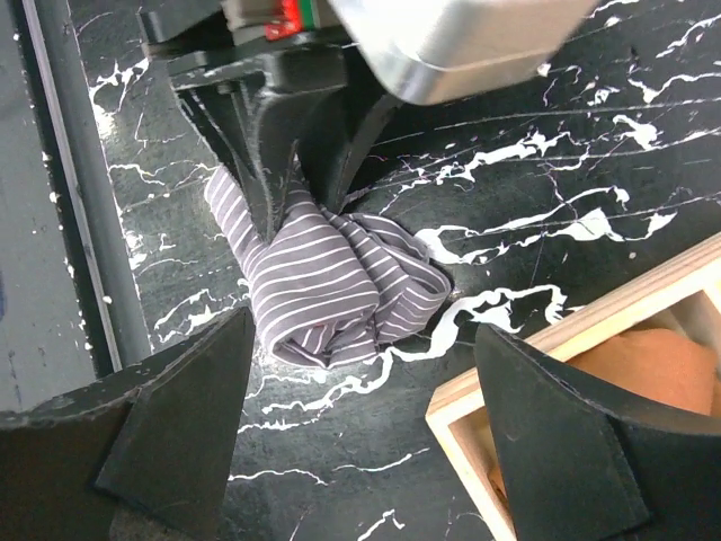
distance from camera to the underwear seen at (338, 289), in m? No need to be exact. 0.20m
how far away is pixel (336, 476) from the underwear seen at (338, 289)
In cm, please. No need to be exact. 11cm
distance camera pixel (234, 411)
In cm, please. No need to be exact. 13cm
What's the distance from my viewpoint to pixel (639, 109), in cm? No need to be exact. 20cm
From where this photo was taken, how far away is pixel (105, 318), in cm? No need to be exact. 28cm
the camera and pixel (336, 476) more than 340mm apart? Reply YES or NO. NO
